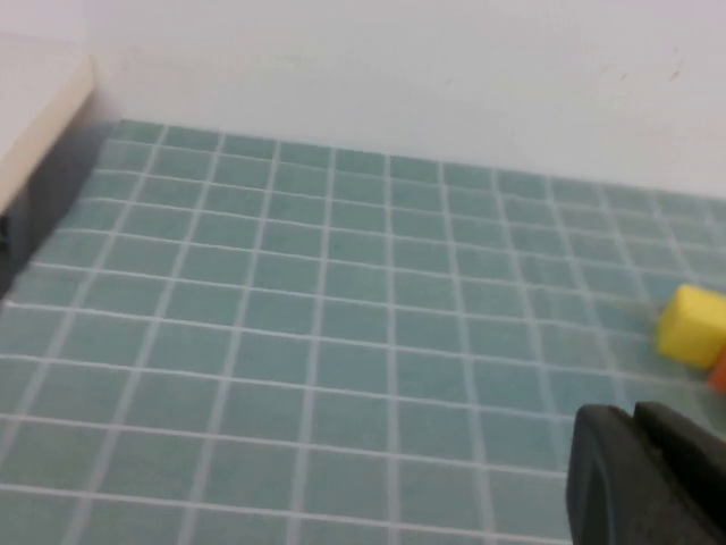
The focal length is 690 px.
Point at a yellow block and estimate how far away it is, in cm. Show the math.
Pixel: (692, 326)
Endpoints: (682, 362), (706, 289)
Span in pixels = √((706 - 682)² + (362 - 289)²) = 77 px
Physical span ≈ 5.1 cm
Distance = focal length × physical span / span in pixels = 690 × 5.1 / 77 = 45.7 cm
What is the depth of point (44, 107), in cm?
49.5
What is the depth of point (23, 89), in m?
0.51
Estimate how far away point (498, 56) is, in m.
0.57
